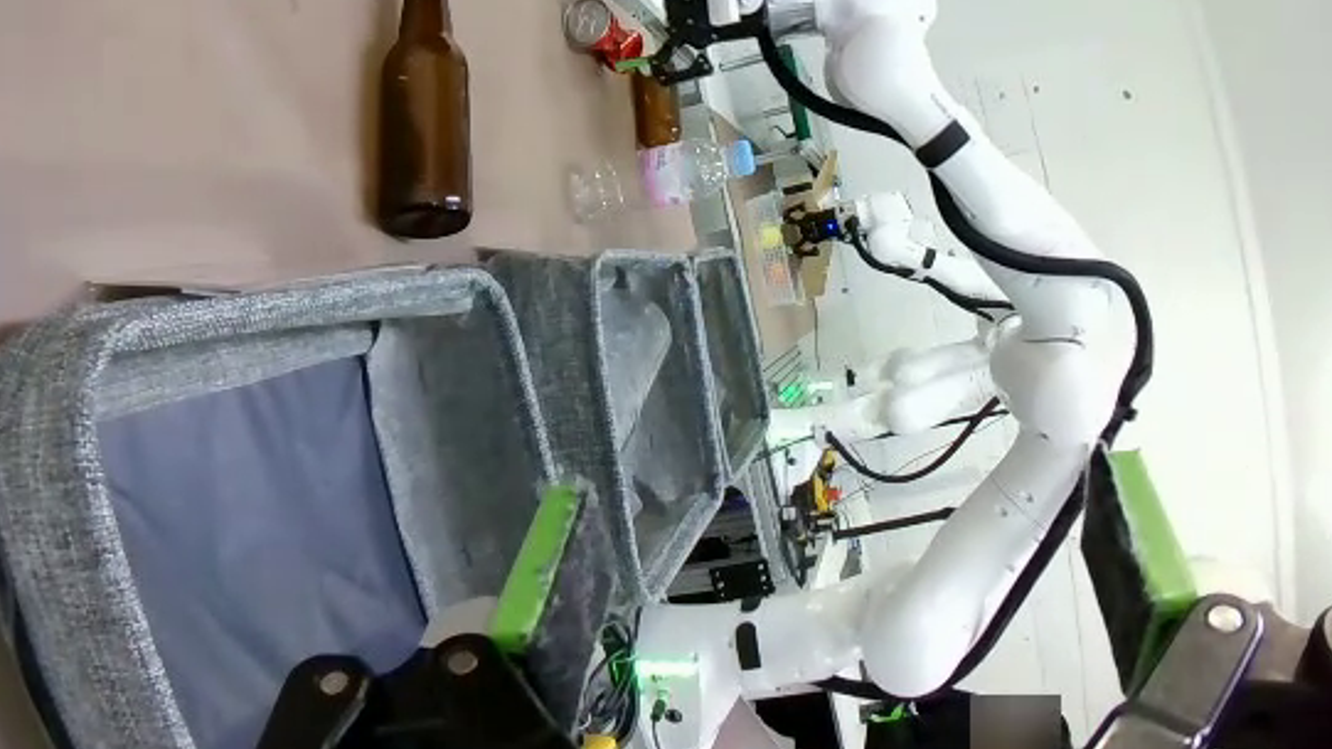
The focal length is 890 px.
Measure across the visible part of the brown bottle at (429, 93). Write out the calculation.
Physical span ~ 5.1 cm
Edge pixels: (382, 93), (466, 93)
Apparent span = 466 - 382 = 84 px
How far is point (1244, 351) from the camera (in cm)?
297.7
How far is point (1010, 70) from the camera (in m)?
3.25
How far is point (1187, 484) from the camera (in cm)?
303.6
